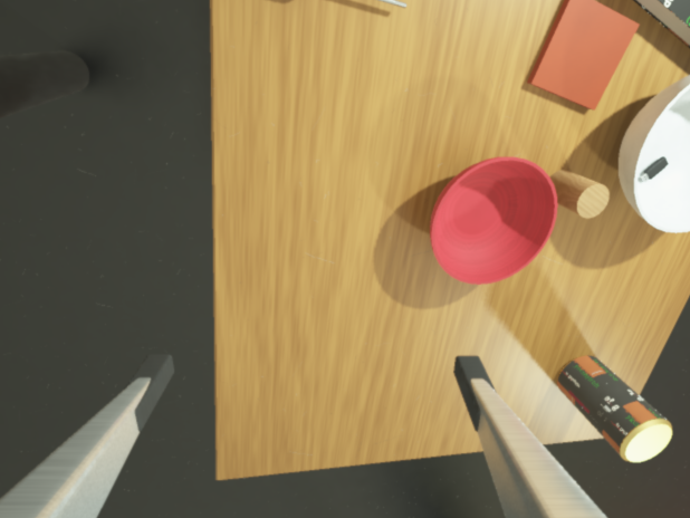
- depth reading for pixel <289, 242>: 43 cm.
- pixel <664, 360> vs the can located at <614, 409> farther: Pixel <664, 360>.
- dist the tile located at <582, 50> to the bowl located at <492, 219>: 17 cm.
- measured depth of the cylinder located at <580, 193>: 42 cm.
